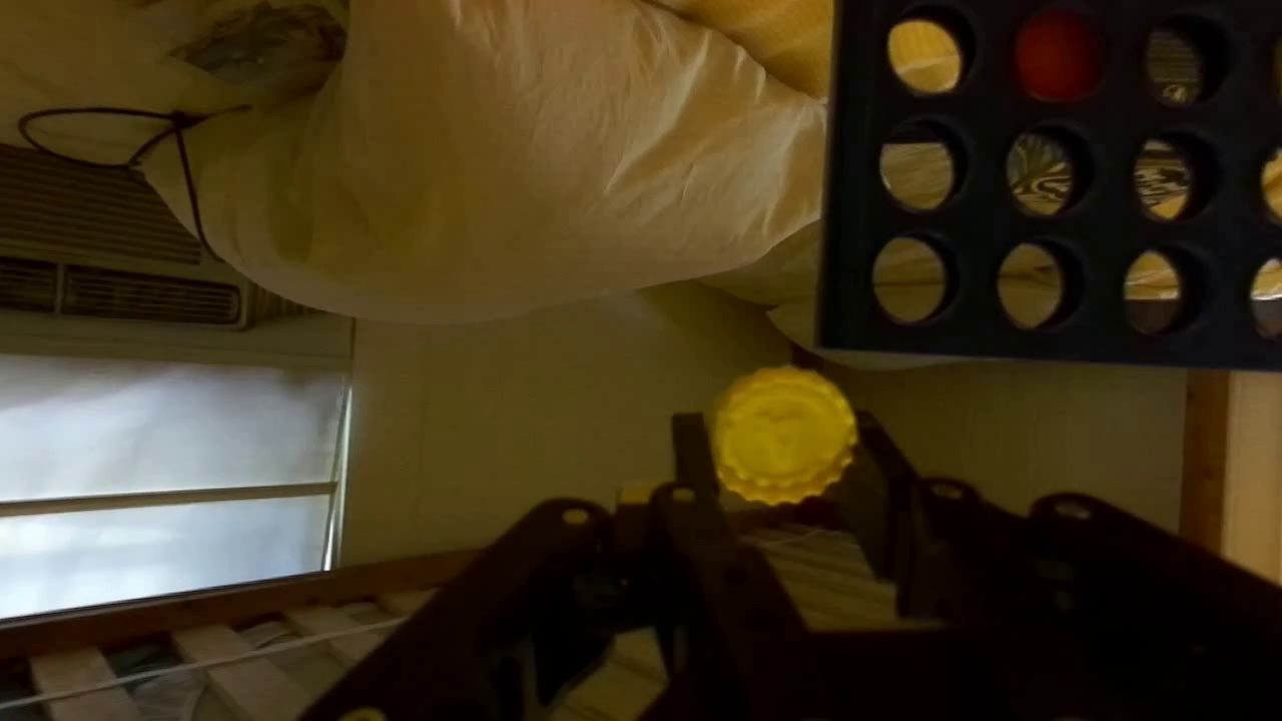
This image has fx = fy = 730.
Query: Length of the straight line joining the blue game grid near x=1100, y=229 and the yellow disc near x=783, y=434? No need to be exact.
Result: 121 mm
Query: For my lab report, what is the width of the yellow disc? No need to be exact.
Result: 31 mm
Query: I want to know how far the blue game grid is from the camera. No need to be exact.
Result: 204 mm
